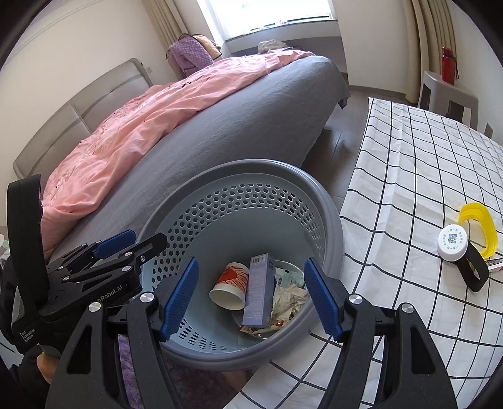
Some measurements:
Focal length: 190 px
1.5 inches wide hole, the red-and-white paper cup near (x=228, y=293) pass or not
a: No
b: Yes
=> a
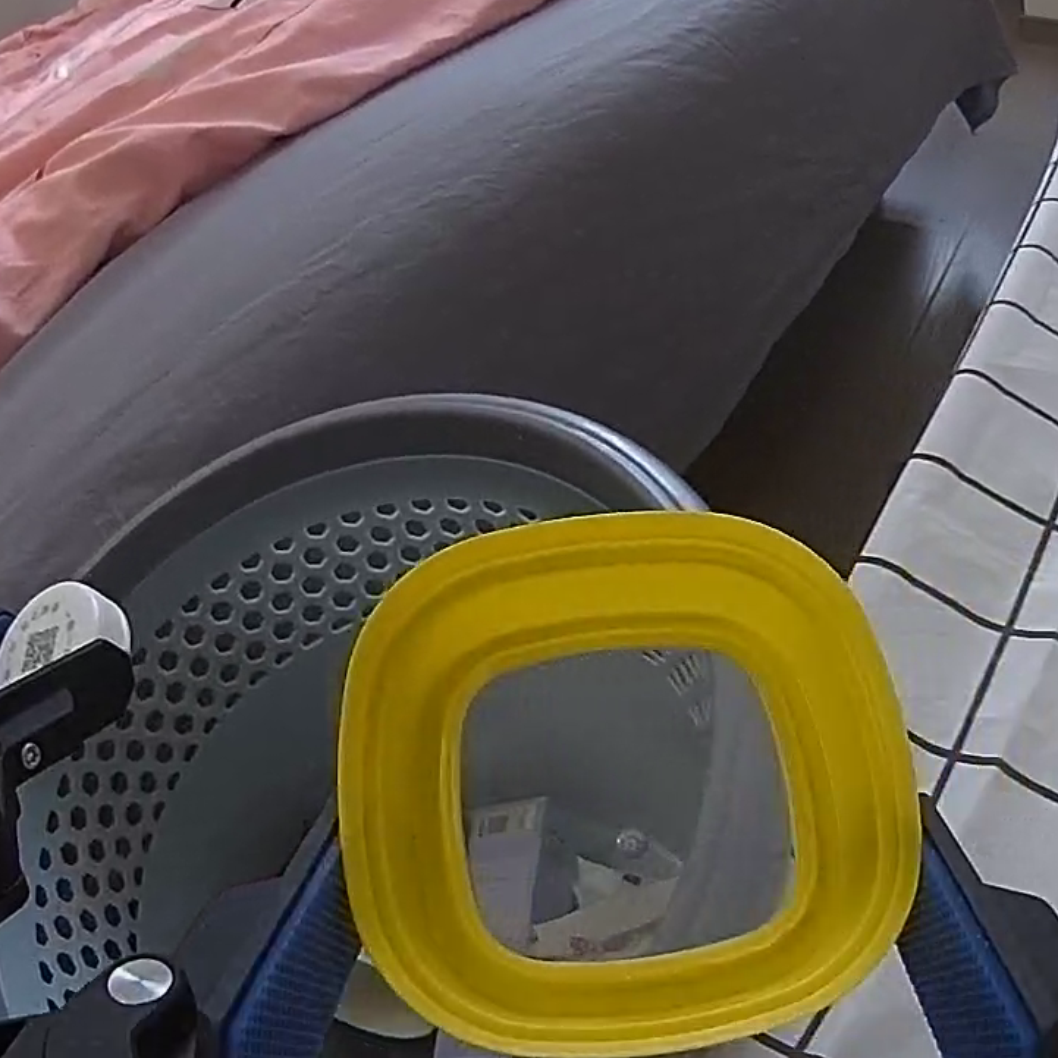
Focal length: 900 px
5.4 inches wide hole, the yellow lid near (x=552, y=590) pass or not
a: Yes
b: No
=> a
